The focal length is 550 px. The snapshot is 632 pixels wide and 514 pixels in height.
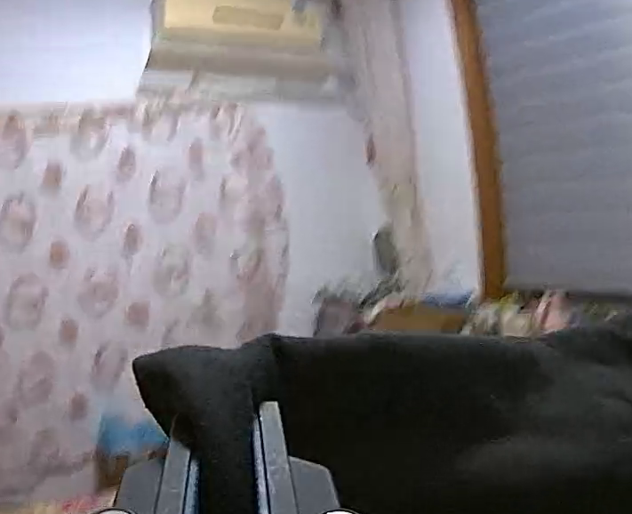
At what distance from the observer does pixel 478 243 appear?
89.99 inches

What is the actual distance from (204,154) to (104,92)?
51.5 cm

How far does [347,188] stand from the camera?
2750 millimetres

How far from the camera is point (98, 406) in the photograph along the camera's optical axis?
2.070 m

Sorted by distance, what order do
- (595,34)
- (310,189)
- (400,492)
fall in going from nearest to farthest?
1. (400,492)
2. (595,34)
3. (310,189)

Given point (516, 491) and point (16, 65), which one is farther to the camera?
point (16, 65)

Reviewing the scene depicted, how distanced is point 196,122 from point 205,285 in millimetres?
722

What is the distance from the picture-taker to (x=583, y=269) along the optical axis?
6.341ft

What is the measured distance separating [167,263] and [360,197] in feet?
3.450

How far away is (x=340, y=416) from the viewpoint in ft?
0.463

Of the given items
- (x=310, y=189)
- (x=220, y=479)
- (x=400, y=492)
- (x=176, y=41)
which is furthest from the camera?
(x=310, y=189)

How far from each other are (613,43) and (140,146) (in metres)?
1.938

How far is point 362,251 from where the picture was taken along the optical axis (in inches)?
109.45

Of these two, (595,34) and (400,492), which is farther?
(595,34)

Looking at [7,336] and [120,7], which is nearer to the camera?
[7,336]

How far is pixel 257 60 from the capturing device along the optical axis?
93.15 inches

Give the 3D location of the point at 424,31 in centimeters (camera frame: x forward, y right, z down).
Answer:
(243.1, 53.8, -105.9)

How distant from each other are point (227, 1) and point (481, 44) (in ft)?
3.733

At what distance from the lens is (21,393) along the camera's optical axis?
1.902 meters

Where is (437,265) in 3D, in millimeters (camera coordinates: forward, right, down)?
(2475, 556, 34)

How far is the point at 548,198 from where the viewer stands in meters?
2.051

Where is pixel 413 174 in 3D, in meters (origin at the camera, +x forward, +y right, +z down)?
(2.539, 0.461, -0.383)

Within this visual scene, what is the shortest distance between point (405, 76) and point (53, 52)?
1.607 metres
